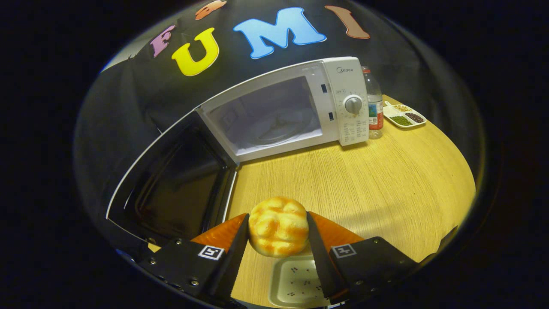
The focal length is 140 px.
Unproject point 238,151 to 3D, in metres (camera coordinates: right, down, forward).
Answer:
(-0.115, -0.028, 0.396)

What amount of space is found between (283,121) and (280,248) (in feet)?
1.422

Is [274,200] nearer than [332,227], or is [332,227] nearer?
[332,227]

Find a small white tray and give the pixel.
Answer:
[296,281]

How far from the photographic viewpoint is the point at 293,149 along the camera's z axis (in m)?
0.361

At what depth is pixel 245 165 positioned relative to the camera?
413mm

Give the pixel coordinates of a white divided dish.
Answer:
(405, 116)

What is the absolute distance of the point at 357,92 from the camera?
0.215 m

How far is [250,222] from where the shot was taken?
0.125 m

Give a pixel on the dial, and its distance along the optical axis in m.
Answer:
[353, 104], 0.234 m

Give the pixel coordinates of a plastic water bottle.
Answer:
(374, 103)

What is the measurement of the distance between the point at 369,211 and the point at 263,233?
190 millimetres

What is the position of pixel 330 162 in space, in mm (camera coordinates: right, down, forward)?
(121, 7, 307)

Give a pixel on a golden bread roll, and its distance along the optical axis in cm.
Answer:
(277, 225), 11.6 cm

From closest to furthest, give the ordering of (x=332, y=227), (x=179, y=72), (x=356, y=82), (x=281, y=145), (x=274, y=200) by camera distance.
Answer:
(x=332, y=227)
(x=274, y=200)
(x=356, y=82)
(x=281, y=145)
(x=179, y=72)

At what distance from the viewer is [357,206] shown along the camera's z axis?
0.208 m

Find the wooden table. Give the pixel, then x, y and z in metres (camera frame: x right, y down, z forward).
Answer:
(385, 180), at (0.215, 0.047, 0.218)

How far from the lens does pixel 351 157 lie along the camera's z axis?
0.298m

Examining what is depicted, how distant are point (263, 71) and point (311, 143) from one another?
0.481 m

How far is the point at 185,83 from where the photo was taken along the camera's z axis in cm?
53.5

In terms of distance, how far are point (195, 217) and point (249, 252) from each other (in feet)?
0.416

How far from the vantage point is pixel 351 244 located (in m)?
0.064

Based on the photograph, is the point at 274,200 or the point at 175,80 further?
the point at 175,80
